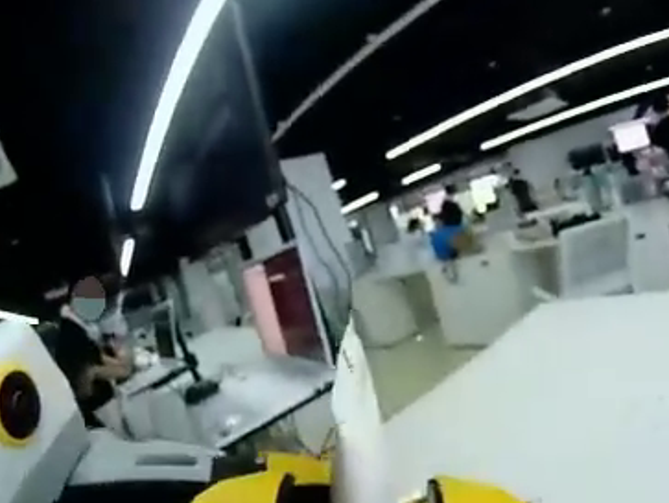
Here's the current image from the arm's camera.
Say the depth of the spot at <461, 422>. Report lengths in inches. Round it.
23 inches
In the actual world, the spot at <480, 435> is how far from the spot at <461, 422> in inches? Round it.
3 inches
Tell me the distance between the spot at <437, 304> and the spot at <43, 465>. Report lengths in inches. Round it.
126 inches
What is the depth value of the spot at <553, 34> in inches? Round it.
130 inches
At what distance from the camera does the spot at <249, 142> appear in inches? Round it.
22 inches
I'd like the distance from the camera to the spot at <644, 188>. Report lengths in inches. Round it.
113 inches
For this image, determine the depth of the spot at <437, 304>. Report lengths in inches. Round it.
123 inches
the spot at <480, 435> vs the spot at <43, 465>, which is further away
the spot at <480, 435>
